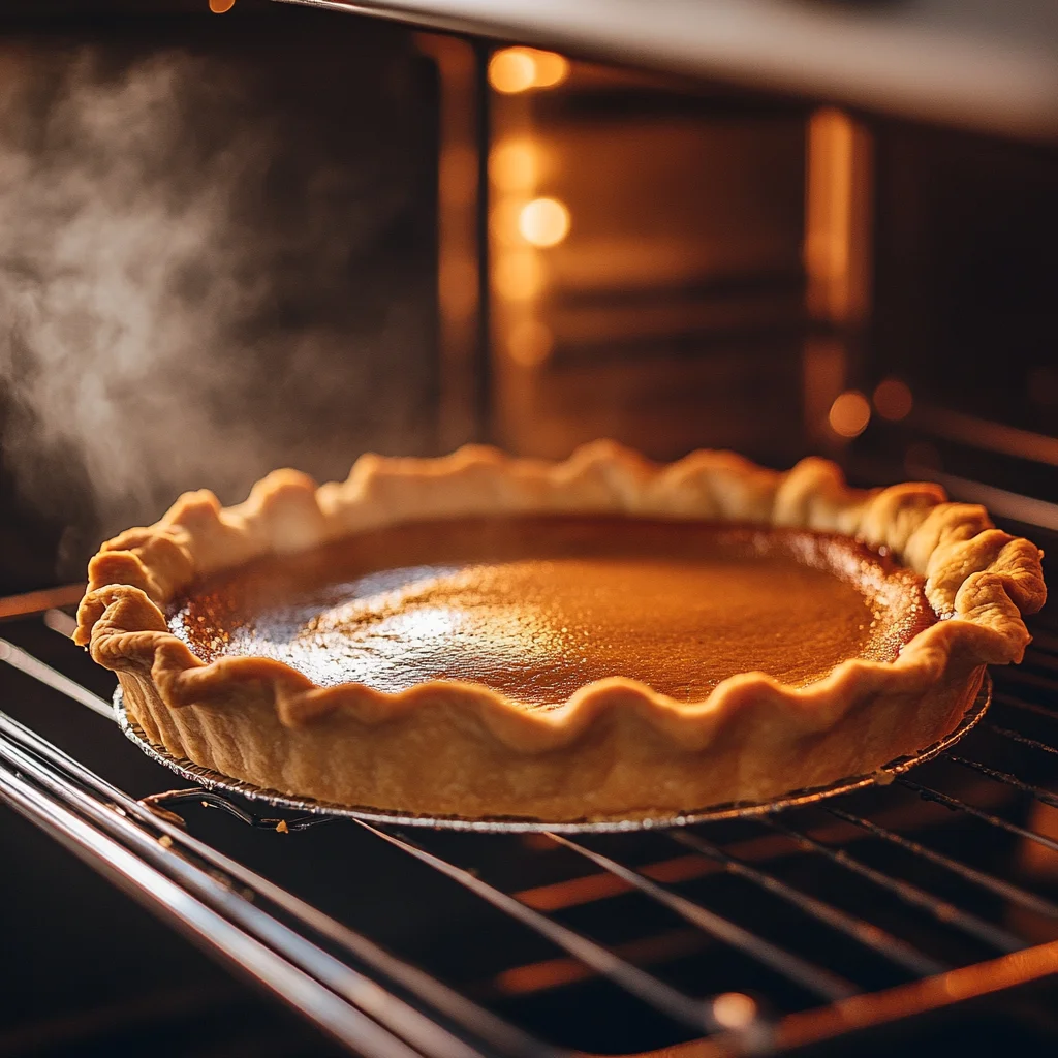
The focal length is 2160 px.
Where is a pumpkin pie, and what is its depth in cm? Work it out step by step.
Pixel: (558, 627)
Edge pixels: (84, 643), (1039, 605)
Size in pixels = √((1039 − 84)² + (643 − 605)²) = 956 px
Actual size ≈ 25.5 cm
Depth = focal length × actual size ÷ size in pixels = 2160 × 25.5 ÷ 956 = 57.6 cm
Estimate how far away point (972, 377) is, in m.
0.79
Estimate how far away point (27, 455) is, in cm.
67.5
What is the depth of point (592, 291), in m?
0.86
